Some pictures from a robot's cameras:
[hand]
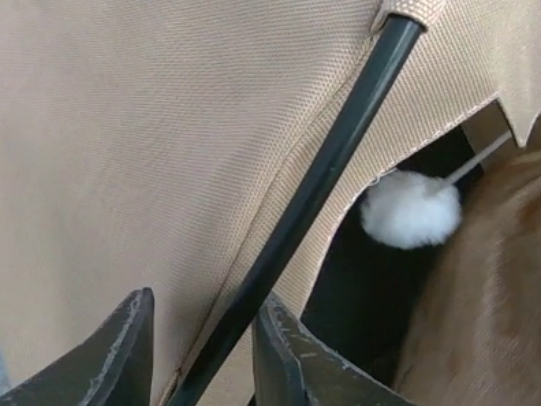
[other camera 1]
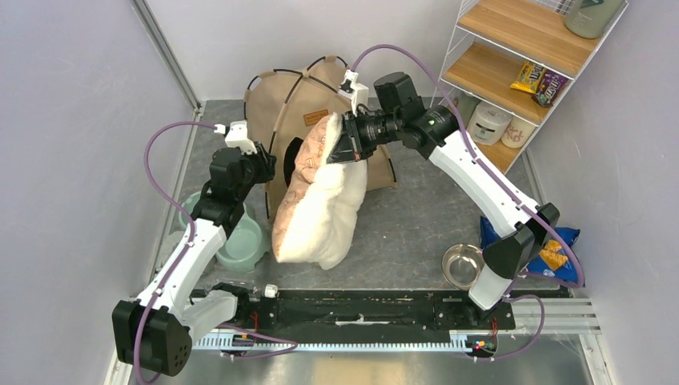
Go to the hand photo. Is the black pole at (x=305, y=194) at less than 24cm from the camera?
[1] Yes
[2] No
1
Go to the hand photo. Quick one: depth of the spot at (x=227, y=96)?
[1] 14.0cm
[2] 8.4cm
1
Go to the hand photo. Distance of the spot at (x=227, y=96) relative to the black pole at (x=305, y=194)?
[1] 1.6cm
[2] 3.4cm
2
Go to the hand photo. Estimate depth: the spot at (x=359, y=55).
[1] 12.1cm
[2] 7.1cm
1
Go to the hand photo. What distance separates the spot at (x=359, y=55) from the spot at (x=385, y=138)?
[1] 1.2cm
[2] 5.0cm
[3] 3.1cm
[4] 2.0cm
3
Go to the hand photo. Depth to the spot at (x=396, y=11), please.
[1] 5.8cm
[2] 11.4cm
2
